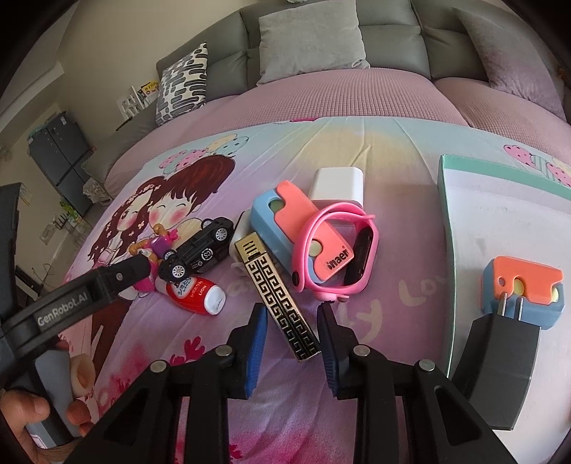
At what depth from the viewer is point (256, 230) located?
0.137 meters

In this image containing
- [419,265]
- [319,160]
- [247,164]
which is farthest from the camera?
[247,164]

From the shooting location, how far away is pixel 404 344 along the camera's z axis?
0.103m

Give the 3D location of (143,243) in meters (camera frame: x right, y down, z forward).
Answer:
(-0.156, -0.009, 0.197)

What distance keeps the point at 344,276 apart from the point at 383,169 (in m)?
0.119

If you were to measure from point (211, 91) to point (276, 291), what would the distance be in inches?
45.12

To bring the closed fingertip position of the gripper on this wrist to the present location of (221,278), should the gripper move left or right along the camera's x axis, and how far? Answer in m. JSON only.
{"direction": "left", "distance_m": 0.055}

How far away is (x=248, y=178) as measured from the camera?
235 millimetres

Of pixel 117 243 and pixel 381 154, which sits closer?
pixel 381 154

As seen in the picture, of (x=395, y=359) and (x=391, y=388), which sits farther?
(x=395, y=359)

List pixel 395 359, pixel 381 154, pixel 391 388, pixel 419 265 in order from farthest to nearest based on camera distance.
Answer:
pixel 381 154 > pixel 419 265 > pixel 395 359 > pixel 391 388

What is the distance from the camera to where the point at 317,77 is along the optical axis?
48.5 centimetres

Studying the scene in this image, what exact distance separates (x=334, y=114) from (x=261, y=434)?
0.412 metres

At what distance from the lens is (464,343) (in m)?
0.086

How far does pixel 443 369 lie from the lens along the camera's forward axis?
7.2cm

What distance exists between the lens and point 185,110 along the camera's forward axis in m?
0.805

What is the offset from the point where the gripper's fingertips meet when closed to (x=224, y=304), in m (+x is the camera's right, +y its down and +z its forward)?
(-0.049, 0.002, 0.026)

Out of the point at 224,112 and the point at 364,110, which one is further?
the point at 224,112

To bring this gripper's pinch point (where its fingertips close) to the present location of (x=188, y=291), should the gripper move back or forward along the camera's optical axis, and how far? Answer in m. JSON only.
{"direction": "forward", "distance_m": 0.020}

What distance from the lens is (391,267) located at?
0.132 metres

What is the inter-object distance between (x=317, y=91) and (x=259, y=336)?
0.513 meters

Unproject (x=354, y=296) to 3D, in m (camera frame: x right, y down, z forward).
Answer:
(0.040, 0.027, 0.130)

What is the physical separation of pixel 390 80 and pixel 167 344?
652 mm

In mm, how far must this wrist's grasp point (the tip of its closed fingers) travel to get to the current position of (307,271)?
32

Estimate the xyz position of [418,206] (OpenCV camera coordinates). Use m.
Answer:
(0.102, -0.037, 0.150)

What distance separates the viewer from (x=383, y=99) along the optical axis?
0.308 meters

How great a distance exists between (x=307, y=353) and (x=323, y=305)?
0.028 metres
